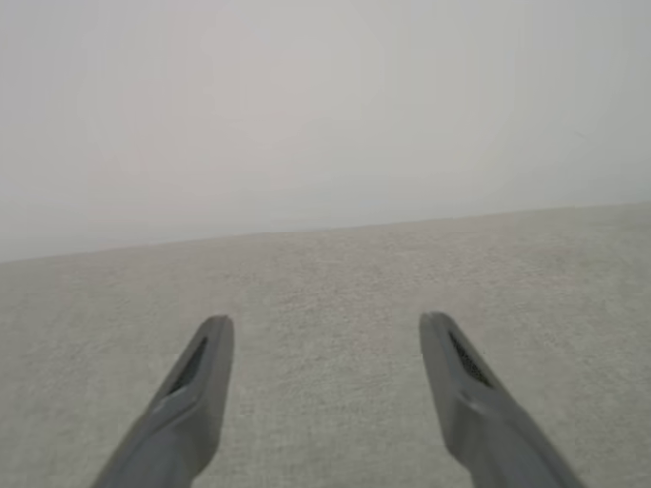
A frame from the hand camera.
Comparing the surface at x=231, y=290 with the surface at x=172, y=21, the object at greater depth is the surface at x=172, y=21.
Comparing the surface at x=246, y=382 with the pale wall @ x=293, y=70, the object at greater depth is the pale wall @ x=293, y=70.
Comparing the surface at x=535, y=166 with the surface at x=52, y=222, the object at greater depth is the surface at x=535, y=166.
